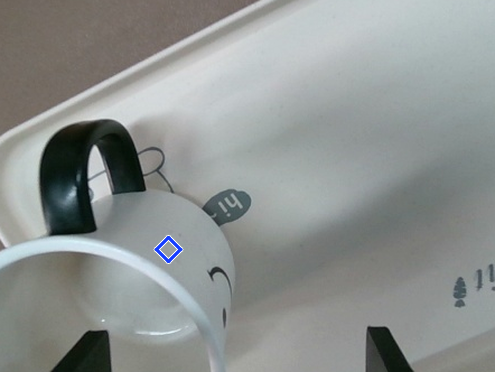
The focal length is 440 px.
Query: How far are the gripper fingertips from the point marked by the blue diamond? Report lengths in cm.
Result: 4.5
